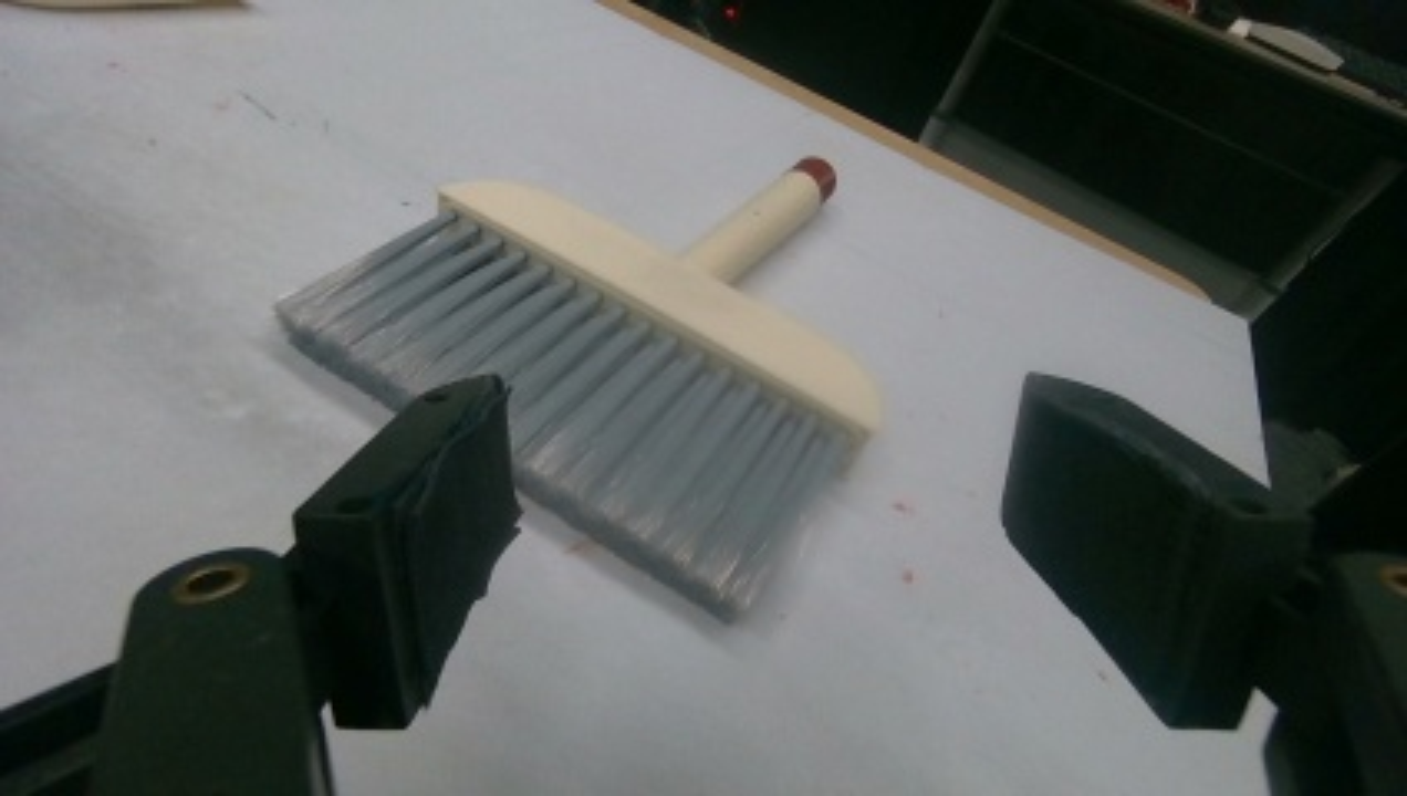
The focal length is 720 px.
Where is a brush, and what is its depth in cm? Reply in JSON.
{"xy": [615, 356], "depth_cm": 21.0}
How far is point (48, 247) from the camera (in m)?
0.200
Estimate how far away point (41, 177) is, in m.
0.219
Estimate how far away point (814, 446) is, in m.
0.207
